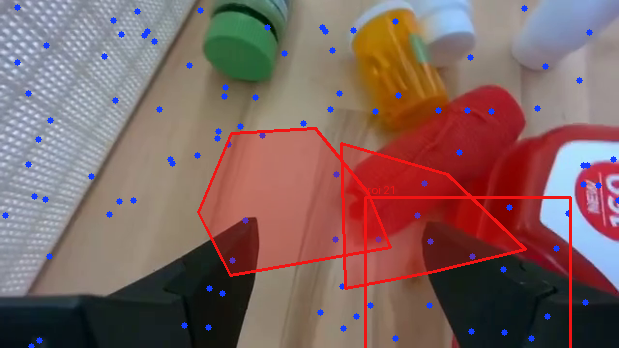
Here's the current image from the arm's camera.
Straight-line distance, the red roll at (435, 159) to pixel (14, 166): 206 millimetres.
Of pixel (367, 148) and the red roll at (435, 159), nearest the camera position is the red roll at (435, 159).
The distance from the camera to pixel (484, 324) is 74 millimetres.
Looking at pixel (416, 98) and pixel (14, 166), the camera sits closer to pixel (14, 166).
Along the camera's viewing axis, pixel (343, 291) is 185 millimetres out.
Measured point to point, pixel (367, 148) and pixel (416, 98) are 44 millimetres apart.
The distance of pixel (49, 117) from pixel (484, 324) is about 205 millimetres.
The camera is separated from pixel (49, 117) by 158 millimetres.
